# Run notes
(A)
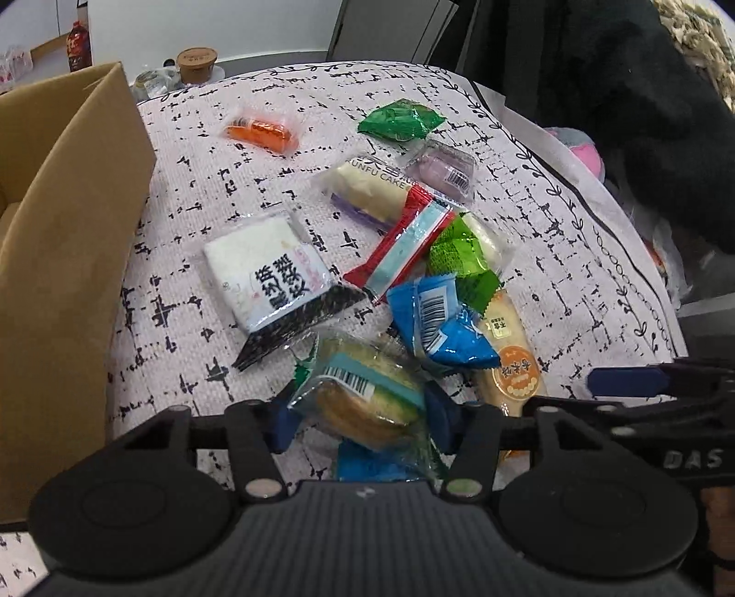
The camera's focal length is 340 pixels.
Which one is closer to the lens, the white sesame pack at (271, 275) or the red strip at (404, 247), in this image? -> the white sesame pack
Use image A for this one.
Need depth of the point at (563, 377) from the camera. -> 19.9 cm
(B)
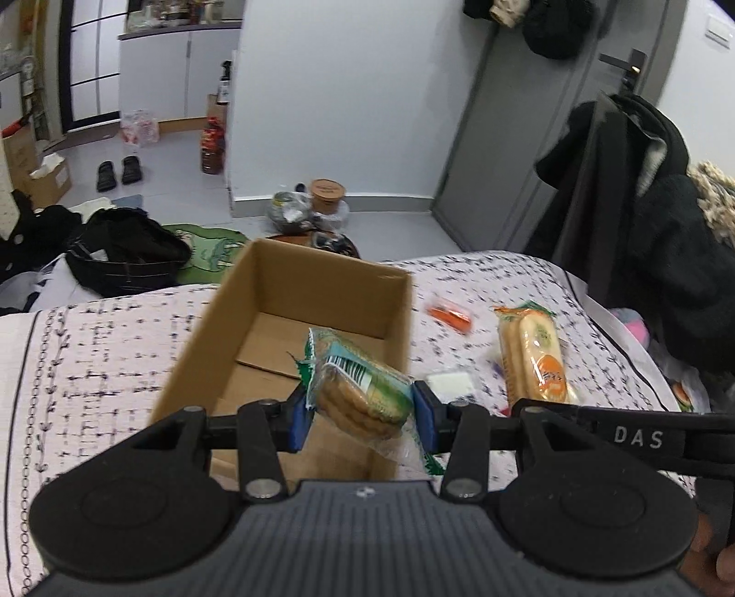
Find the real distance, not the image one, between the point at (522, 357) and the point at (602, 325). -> 38.5 cm
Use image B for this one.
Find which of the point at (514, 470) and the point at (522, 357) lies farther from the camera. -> the point at (514, 470)
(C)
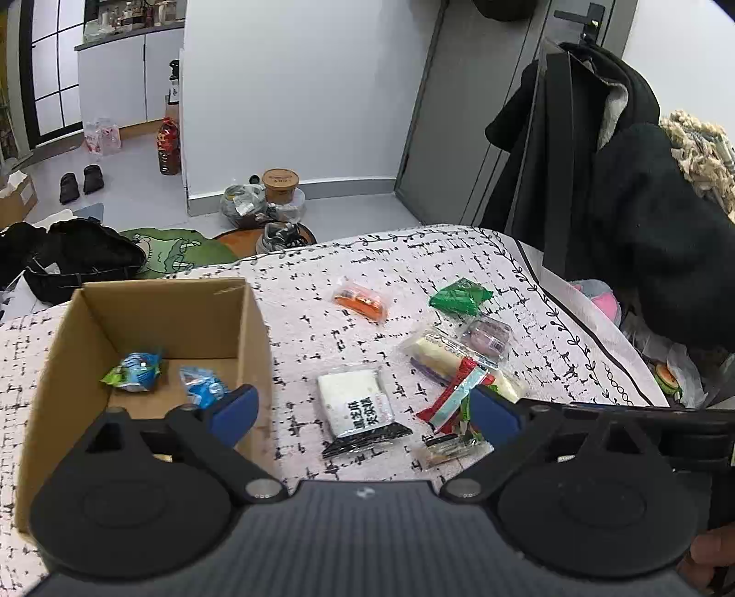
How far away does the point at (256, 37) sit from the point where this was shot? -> 83.0 cm
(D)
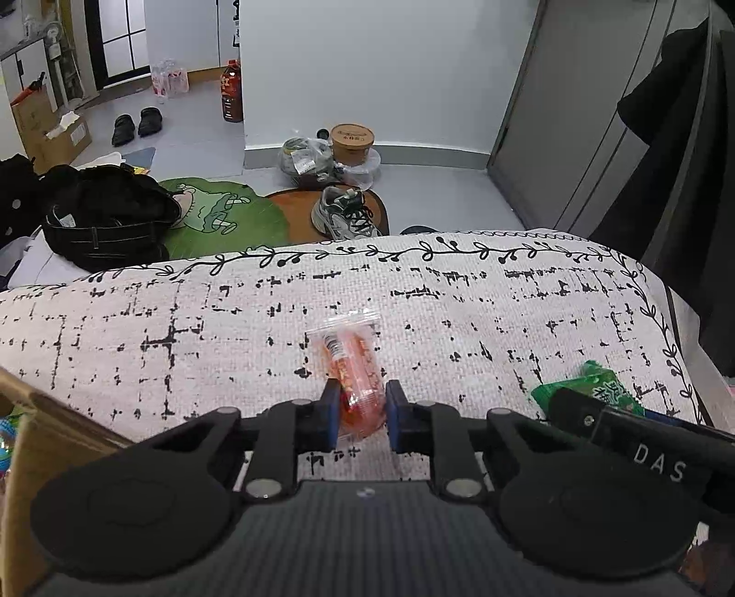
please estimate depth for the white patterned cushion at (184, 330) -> 17.8 cm
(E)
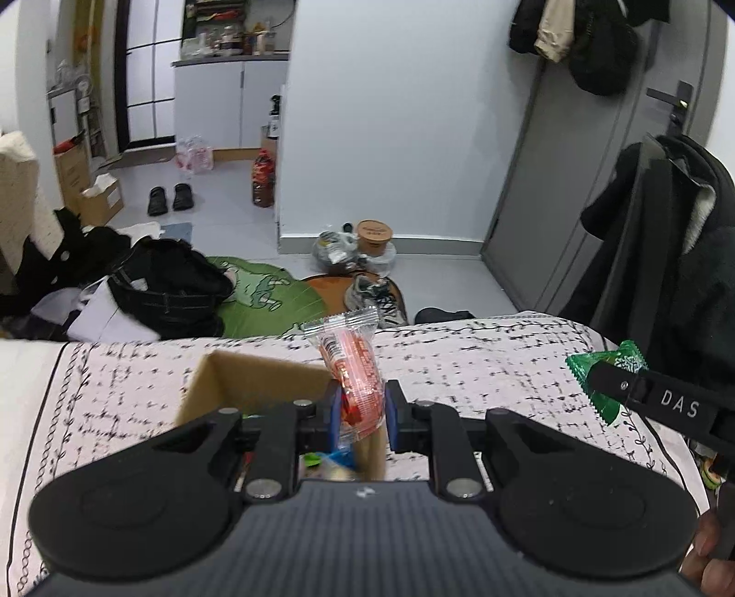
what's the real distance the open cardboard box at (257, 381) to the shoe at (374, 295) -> 77.4 cm
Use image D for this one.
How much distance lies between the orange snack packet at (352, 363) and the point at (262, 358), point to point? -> 5.3 cm
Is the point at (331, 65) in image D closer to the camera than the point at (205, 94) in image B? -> yes
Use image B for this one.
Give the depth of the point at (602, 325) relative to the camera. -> 44.5 cm
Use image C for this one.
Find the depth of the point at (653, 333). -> 36.4 cm
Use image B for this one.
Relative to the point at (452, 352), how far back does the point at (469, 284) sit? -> 8.3 cm
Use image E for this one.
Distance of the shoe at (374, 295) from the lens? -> 103.9 cm
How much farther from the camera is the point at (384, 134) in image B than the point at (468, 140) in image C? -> 18.8 cm
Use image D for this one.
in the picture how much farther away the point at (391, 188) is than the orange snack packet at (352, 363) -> 92.4 cm
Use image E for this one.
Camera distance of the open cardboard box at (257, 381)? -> 28.1 cm
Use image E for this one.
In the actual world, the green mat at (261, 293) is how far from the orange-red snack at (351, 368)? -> 105.5 cm
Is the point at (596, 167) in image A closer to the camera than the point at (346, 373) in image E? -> no
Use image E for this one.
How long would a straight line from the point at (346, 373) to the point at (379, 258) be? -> 114.6 cm
